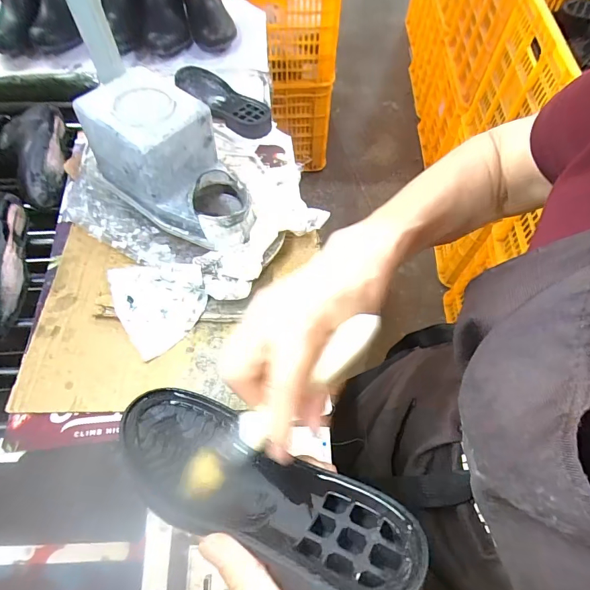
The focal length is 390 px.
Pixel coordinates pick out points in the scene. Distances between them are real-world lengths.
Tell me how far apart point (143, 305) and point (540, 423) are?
0.385 meters

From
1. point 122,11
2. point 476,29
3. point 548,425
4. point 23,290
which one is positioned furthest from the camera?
point 476,29

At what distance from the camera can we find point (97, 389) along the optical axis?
1.323 feet

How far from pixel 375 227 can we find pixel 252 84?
536 millimetres

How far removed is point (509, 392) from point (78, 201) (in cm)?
50.3

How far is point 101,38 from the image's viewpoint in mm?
518

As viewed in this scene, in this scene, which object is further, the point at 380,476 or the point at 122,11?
the point at 122,11

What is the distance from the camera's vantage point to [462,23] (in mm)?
1354

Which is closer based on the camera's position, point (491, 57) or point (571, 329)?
point (571, 329)

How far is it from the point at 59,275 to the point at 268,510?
0.411 meters

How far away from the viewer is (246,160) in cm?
53.2

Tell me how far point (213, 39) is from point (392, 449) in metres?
0.694

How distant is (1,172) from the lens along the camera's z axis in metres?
0.613

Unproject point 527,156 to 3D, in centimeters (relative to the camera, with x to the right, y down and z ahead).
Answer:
(18.3, -10.9, 30.8)

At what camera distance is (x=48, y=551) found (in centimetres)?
34.7

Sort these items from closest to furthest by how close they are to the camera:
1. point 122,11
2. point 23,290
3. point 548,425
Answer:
point 548,425 → point 23,290 → point 122,11

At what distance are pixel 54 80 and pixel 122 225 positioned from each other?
0.410 m

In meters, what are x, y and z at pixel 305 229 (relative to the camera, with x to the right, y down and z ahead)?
(0.012, -0.079, 0.473)

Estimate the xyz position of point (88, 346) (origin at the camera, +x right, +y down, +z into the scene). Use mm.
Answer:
(-225, 56, 427)

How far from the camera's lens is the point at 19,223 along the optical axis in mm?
544

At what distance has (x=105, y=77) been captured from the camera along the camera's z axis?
0.569 m

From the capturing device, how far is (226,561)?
19.3 cm

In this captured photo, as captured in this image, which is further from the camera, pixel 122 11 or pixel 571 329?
pixel 122 11
